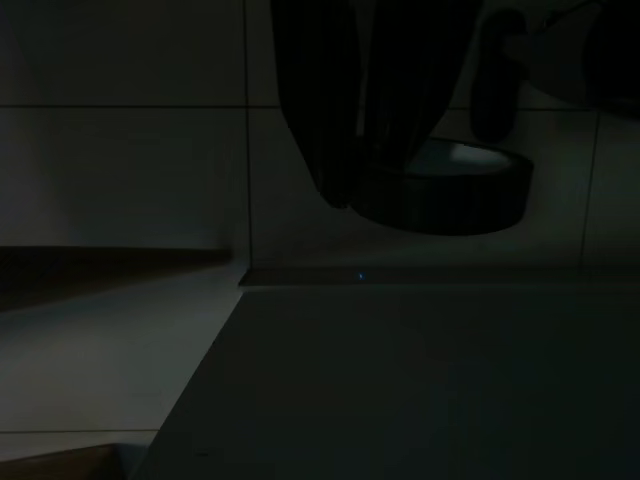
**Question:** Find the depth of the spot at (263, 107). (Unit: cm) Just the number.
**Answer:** 66.3

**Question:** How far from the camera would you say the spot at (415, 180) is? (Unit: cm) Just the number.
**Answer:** 7.6

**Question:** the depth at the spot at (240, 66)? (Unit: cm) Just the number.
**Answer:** 64.6

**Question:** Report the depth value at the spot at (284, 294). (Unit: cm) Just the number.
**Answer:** 58.9

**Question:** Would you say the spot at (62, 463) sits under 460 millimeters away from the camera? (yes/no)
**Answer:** No

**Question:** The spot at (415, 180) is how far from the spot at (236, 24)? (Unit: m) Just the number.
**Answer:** 0.670

